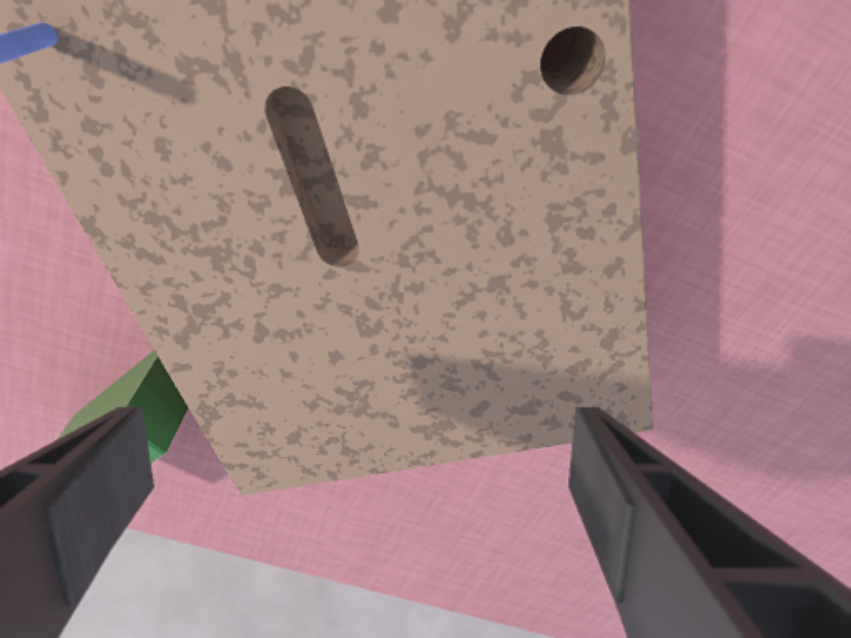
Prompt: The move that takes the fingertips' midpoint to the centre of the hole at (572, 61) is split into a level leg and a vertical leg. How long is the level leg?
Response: roughly 3 inches

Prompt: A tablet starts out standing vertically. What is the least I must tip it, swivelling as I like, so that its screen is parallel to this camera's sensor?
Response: roughly 57°

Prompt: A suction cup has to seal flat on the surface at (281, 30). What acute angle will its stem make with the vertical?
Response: roughly 0°

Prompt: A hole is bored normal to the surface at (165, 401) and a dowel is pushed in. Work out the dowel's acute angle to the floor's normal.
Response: roughly 90°

